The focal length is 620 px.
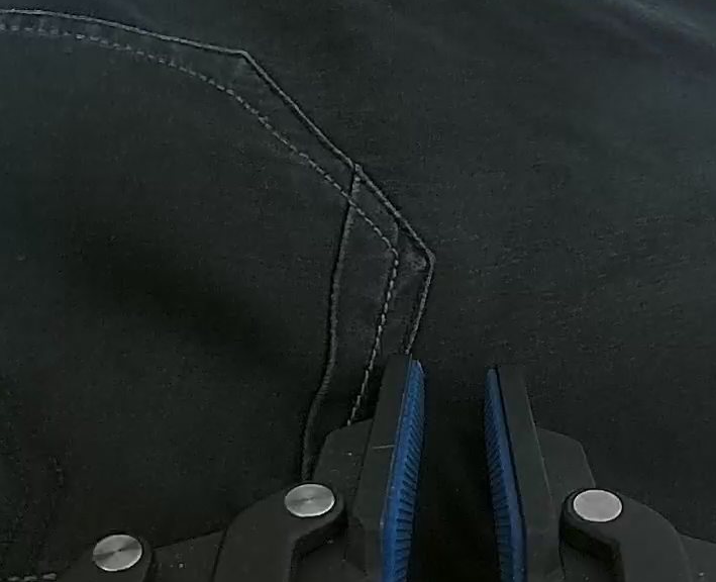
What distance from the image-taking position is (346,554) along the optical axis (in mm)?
80

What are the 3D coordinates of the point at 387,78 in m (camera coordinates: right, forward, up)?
(0.007, 0.160, 0.057)

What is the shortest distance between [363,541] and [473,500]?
0.139 feet

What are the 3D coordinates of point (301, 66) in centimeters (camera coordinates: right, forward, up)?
(-1.6, 15.8, 5.9)

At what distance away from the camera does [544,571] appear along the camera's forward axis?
0.072 m

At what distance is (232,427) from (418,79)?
0.334 feet

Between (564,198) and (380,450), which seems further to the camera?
(564,198)

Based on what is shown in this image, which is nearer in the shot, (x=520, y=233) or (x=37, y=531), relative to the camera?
(x=37, y=531)

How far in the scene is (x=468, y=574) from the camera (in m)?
0.109

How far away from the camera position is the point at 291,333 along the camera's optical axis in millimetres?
132

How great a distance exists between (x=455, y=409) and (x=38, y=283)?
0.309 feet

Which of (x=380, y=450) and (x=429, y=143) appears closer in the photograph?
(x=380, y=450)

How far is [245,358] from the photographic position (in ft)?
0.422

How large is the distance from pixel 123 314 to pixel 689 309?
0.136 metres

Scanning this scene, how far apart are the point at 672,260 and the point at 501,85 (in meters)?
0.068

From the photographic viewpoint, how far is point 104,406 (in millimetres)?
119

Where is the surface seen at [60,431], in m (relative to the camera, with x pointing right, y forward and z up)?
(-0.061, 0.115, -0.029)

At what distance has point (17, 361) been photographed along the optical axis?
11.9cm

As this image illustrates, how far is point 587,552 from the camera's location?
75 mm

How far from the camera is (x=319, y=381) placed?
12.9cm
